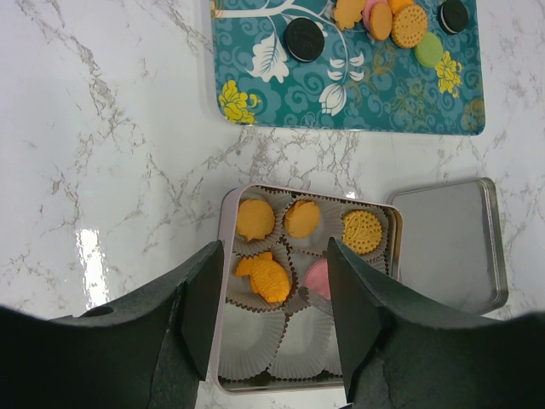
As the crow flies, the lid at (448,248) to the tin at (300,253) is 9 inches.
The tin at (300,253) appears at a camera distance of 13 inches.
By my estimate, the lid at (448,248) is 18 inches from the camera.
The z-distance from the camera to the point at (279,148) is 14 inches.
The vector from the point at (10,105) to the point at (348,188) has a length of 13 inches.
In the real scene, the teal tray at (375,94) and the point at (142,308) are separated by 16 inches, point to point.
